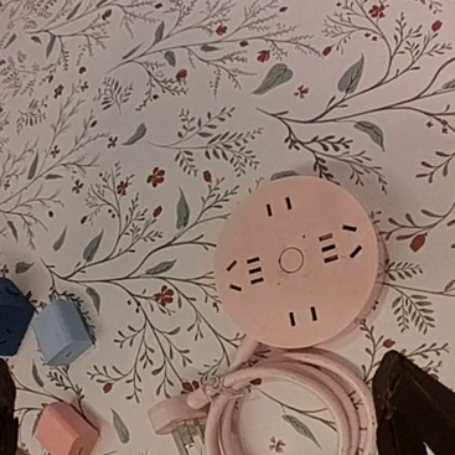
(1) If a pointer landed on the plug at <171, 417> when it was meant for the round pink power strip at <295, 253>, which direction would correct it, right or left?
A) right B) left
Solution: A) right
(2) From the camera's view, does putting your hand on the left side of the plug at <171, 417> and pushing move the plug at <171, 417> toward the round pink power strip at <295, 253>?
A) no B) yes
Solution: B) yes
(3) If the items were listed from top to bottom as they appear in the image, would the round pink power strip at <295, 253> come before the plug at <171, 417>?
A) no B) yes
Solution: B) yes
